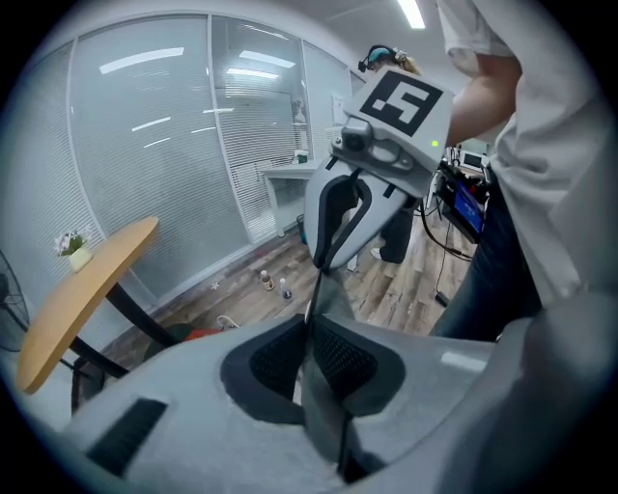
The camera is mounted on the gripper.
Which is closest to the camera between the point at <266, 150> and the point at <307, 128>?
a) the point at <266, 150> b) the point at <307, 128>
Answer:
a
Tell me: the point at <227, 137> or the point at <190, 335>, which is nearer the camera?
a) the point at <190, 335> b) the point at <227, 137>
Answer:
a
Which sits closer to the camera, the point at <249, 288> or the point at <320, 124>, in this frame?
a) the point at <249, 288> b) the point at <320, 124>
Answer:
a
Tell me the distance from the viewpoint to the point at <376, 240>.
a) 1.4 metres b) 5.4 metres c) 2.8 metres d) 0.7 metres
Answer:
a
